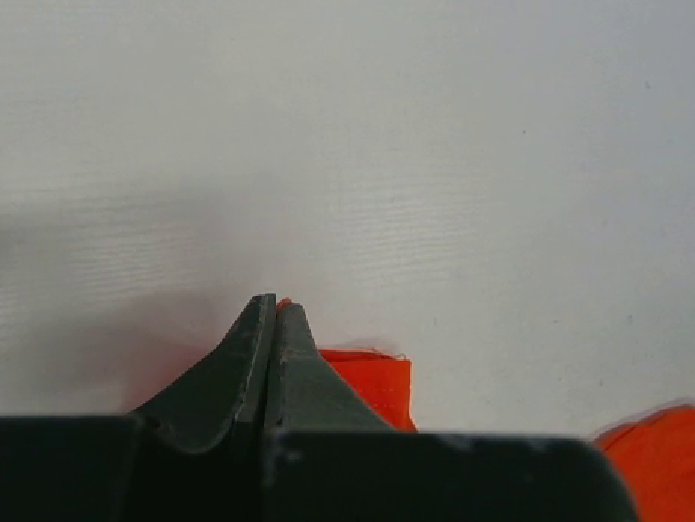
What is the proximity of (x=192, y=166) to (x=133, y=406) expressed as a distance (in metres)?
0.089

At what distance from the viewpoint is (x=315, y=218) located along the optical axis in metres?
0.241

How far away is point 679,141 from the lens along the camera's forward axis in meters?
0.353

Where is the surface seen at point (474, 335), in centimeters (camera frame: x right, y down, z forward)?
(5.7, 3.4, 27.6)

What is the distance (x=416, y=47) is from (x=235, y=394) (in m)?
0.222

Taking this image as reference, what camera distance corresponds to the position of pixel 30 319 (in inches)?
7.46

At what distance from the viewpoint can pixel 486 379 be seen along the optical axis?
10.96 inches

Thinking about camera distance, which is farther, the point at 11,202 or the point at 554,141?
the point at 554,141

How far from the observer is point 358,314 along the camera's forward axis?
248 mm

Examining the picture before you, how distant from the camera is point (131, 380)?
0.670 ft

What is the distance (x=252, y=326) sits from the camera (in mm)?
119

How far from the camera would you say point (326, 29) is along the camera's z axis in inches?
9.73

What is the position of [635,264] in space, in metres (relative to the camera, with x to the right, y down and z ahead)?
(0.153, 0.002, 0.329)

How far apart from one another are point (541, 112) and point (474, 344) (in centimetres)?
12.2

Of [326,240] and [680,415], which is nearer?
[326,240]

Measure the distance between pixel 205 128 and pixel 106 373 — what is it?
0.096m

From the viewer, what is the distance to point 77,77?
199 millimetres

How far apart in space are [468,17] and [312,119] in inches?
3.98

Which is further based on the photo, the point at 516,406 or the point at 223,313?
the point at 516,406

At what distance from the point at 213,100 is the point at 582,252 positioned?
200mm

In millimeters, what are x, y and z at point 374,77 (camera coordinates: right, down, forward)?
(11, -80, 258)

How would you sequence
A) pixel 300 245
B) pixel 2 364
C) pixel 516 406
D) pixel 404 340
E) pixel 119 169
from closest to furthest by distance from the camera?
pixel 2 364 → pixel 119 169 → pixel 300 245 → pixel 404 340 → pixel 516 406

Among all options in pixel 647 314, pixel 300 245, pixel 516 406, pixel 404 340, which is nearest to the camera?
pixel 300 245
